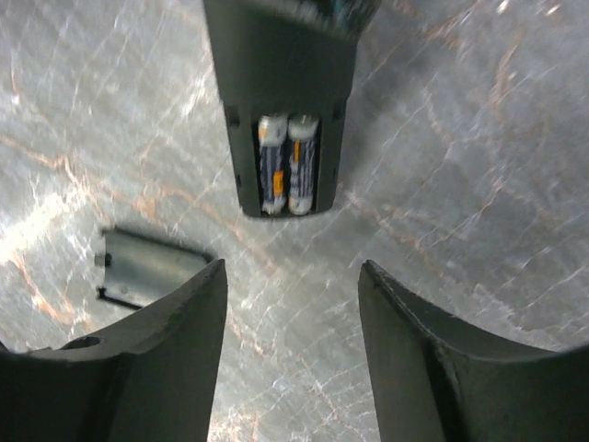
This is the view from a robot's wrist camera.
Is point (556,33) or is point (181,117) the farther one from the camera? point (181,117)
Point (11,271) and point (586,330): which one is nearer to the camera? point (586,330)
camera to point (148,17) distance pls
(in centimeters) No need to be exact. 16 cm
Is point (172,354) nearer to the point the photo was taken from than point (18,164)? yes
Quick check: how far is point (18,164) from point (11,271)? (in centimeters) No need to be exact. 6 cm
